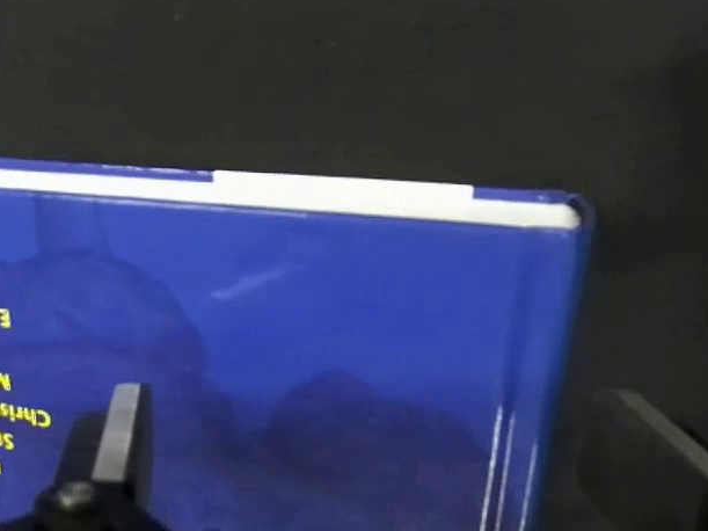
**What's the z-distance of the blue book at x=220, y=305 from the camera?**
0.167 metres

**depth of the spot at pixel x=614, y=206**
0.179 metres

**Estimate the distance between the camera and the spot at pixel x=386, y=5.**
0.173 metres

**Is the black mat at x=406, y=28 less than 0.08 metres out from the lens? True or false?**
false

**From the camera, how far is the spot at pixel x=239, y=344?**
0.169 metres

